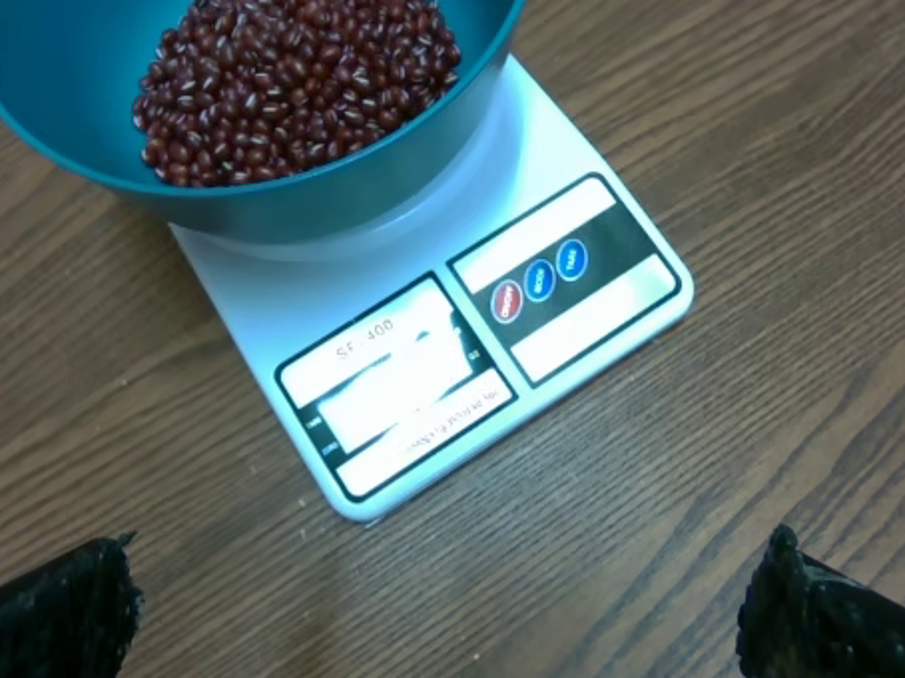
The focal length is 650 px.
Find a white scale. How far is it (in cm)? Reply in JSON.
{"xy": [419, 326], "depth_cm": 23.2}
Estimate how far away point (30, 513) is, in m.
0.239
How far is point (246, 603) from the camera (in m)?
0.224
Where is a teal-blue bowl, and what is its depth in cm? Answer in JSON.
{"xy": [60, 40], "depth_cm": 21.3}
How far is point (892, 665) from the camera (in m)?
0.068
